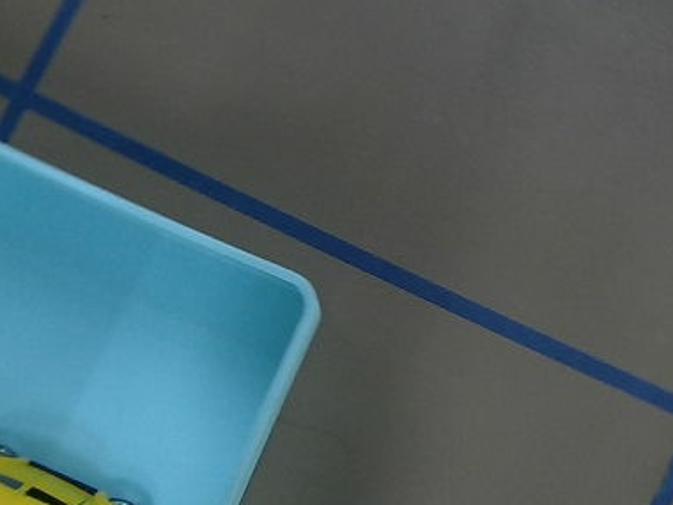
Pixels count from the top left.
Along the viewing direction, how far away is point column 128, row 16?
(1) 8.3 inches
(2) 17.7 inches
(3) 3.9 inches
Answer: (2)
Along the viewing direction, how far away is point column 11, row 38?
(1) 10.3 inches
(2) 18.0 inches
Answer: (2)
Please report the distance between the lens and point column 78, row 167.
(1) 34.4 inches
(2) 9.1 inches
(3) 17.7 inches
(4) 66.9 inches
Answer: (3)
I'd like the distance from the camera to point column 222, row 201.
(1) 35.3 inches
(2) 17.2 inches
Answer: (2)
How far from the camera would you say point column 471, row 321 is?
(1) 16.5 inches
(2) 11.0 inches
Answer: (1)
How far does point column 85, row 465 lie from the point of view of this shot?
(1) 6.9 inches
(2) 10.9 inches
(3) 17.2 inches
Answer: (3)
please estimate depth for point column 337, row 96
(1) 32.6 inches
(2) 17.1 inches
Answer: (2)
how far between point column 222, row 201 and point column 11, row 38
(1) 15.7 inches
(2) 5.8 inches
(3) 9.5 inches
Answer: (2)
